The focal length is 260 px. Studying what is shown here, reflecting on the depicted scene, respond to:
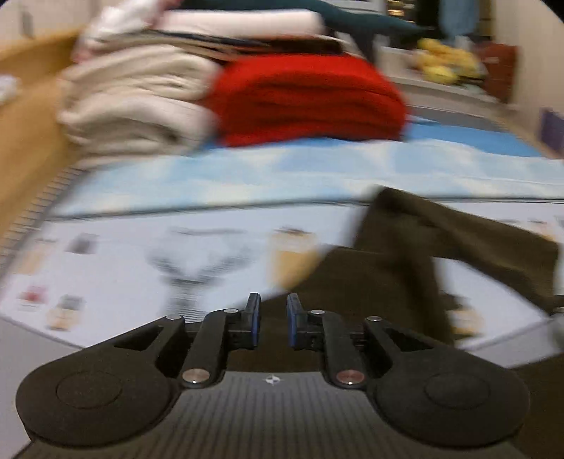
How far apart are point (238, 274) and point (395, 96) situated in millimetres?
651

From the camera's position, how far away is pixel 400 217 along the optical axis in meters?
0.35

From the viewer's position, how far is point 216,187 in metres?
0.56

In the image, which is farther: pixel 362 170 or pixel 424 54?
pixel 424 54

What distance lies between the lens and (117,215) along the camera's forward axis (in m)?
0.54

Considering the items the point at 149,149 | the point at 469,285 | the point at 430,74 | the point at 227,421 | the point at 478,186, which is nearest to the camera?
the point at 227,421

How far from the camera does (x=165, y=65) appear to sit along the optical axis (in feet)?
2.03

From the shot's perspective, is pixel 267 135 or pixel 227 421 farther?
pixel 267 135

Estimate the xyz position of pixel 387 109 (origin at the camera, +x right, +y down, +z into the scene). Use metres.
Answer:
(0.316, -0.355, 0.633)

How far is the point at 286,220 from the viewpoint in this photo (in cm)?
46.4

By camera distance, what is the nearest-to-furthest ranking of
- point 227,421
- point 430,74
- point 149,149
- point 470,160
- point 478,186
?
point 227,421 < point 478,186 < point 470,160 < point 149,149 < point 430,74

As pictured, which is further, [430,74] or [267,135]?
[430,74]

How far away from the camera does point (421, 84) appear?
3.215 ft

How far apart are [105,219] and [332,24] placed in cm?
91.2

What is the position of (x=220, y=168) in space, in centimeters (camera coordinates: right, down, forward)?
(-13.7, -16.9, 63.4)

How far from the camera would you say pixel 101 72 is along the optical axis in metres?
0.61

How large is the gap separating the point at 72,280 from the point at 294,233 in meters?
0.43

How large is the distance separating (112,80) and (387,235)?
91.4 cm

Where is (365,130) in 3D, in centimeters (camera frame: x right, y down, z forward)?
(26.3, -30.8, 69.5)

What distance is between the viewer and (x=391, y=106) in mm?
627

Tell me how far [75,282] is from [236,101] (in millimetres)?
589

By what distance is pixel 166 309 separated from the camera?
337mm

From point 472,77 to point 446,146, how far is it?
0.90 meters
